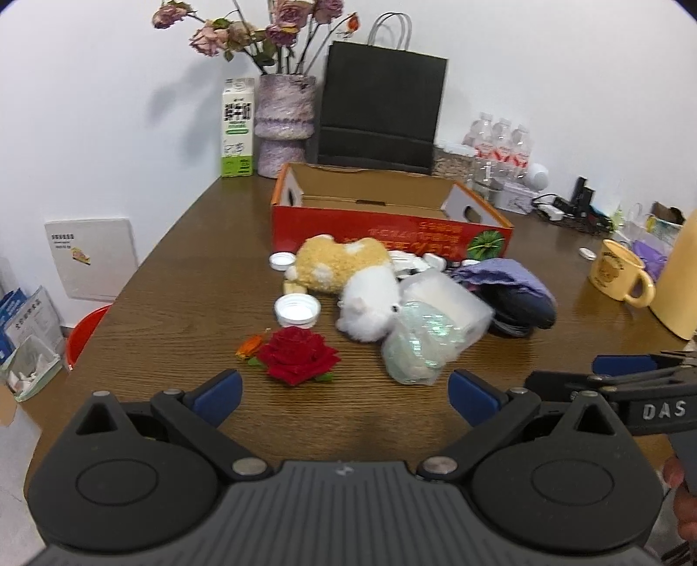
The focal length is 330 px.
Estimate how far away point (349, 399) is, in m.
0.246
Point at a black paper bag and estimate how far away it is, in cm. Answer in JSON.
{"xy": [379, 107], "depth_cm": 61.4}
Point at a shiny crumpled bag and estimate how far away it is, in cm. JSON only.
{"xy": [416, 344], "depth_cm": 24.1}
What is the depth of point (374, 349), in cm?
29.5
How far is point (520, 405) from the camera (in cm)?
8.4
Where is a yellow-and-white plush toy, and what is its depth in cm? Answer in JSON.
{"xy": [349, 272], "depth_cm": 32.0}
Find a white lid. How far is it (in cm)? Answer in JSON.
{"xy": [297, 309], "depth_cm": 30.3}
